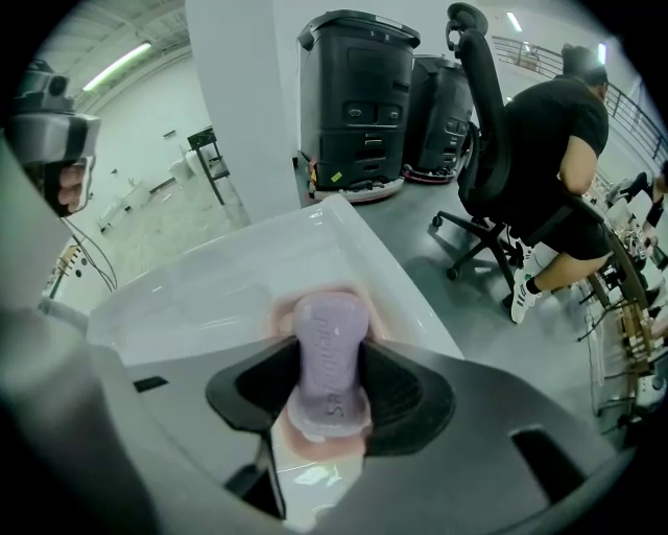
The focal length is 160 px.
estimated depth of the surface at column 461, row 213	98.9 cm
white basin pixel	column 198, row 297
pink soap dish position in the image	column 275, row 319
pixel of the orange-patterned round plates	orange-patterned round plates not found
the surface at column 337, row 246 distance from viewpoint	16.1 cm
